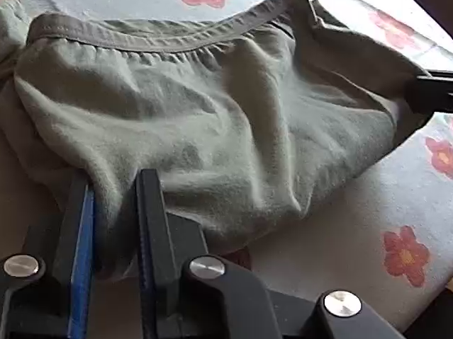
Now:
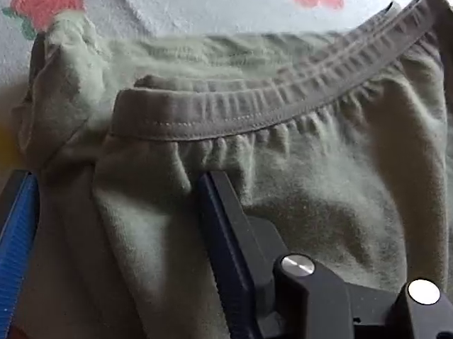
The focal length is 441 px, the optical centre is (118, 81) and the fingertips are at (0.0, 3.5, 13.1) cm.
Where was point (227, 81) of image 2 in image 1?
[110, 29]
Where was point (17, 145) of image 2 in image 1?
out of view
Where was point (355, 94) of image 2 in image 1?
[209, 48]
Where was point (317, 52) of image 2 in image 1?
[189, 31]
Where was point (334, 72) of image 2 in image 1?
[193, 37]
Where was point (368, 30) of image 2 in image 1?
[232, 17]
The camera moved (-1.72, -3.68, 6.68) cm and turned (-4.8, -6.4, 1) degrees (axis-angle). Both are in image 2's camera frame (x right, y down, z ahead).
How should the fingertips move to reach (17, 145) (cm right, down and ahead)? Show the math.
Same point in image 1: out of view, so can't triangulate
Depth by eye: about 14.5 cm
Right of the camera = (x - centre x) * depth / focal length = (17 - 118) * 14.5 / 441 = -3.3 cm
Down from the camera = (y - centre y) * depth / focal length = (145 - 81) * 14.5 / 441 = 2.1 cm
From the fingertips = (right, down, depth) - fingertips = (-3.3, 2.1, 14.5) - (0.0, 3.5, 13.1) = (-3.3, -1.4, 1.4) cm
Between the fingers? no
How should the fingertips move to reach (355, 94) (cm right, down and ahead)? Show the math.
Same point in image 1: (209, 48)
Lens distortion: too large to triangulate
Depth by eye: about 14.3 cm
Right of the camera: about 8.6 cm
Down from the camera: about 0.5 cm
From the fingertips = (right, down, depth) - fingertips = (8.6, 0.5, 14.3) - (0.0, 3.5, 13.1) = (8.6, -3.0, 1.2) cm
Between the fingers? no
